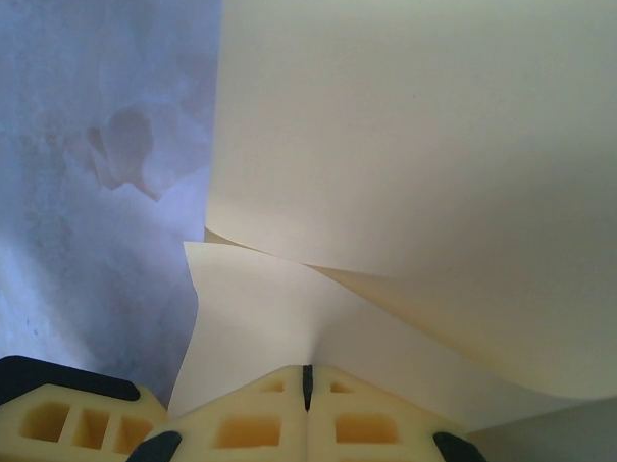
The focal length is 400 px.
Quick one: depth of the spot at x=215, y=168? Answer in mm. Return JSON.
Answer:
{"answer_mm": 106}
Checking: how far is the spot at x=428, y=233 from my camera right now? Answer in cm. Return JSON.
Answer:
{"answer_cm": 7.4}
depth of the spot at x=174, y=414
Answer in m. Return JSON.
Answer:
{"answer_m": 0.133}
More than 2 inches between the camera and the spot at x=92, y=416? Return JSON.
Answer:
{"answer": true}
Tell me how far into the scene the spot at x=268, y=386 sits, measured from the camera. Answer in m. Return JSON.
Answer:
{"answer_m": 0.081}
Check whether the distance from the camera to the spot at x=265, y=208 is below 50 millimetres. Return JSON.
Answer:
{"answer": false}
